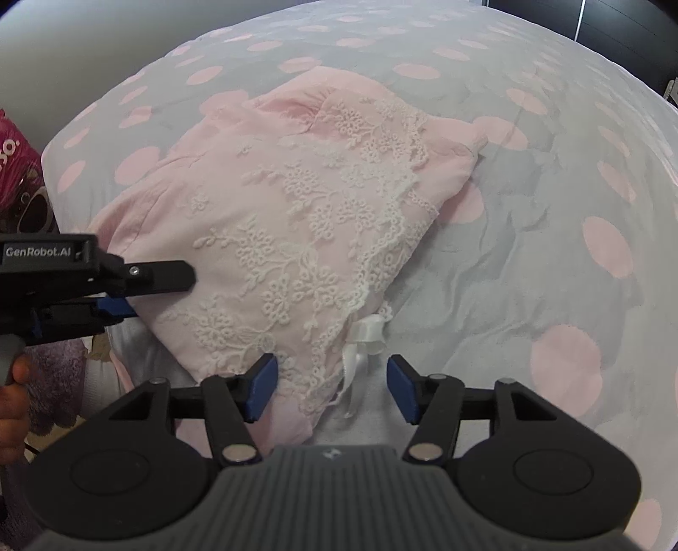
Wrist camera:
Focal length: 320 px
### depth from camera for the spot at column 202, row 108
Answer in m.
0.376 m

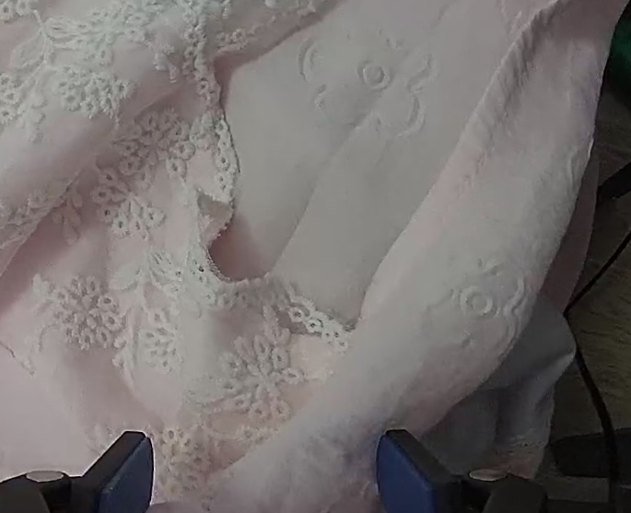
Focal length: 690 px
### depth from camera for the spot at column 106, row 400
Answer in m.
0.200 m

